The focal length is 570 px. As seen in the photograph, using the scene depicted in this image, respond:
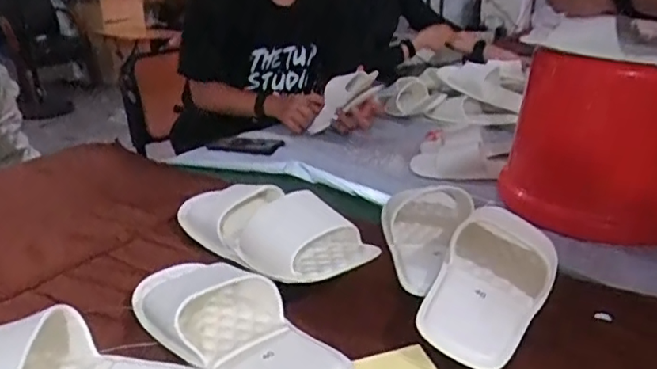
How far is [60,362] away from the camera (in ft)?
1.45

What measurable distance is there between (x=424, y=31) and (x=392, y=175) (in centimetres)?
118.7

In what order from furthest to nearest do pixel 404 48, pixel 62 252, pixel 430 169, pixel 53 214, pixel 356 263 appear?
pixel 404 48 → pixel 430 169 → pixel 53 214 → pixel 62 252 → pixel 356 263

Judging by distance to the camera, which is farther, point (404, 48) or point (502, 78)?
point (404, 48)

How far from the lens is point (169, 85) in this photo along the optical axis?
1741 millimetres

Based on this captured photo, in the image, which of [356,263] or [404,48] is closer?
[356,263]

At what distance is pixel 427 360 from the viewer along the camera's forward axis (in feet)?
1.44

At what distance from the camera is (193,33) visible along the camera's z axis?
59.40 inches

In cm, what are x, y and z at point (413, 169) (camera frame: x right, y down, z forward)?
(16.3, -2.8, 108.4)

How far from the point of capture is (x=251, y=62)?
5.054ft

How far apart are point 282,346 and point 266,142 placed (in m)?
0.89

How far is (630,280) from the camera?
30.34 inches

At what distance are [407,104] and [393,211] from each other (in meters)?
0.92

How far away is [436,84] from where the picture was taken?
1.50 meters

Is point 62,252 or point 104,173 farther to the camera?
point 104,173

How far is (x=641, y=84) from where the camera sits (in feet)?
2.45

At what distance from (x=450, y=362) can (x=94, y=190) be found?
1.803ft

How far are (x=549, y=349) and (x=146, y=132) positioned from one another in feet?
5.40

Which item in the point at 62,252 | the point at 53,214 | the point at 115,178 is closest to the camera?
the point at 62,252

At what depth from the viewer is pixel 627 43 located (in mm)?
753

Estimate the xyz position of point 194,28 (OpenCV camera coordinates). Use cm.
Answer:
(-35.7, -41.6, 150.9)

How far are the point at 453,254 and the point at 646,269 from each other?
0.39m

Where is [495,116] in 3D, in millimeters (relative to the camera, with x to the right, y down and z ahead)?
(398, -161, 1346)
